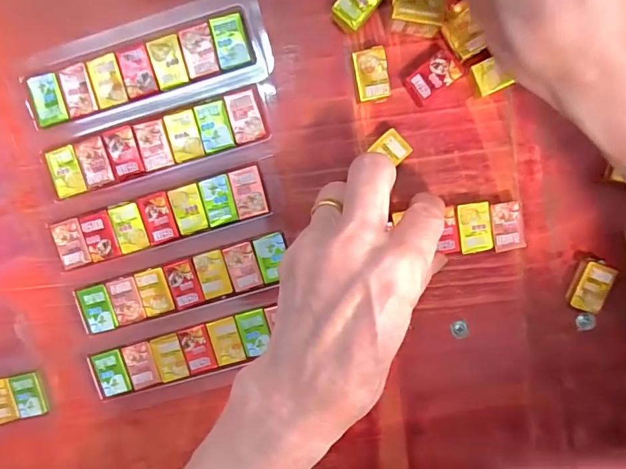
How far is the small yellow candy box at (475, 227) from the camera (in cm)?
22.8
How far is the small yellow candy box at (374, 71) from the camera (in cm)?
22.1
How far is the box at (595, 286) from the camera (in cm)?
23.0
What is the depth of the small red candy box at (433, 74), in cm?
22.0
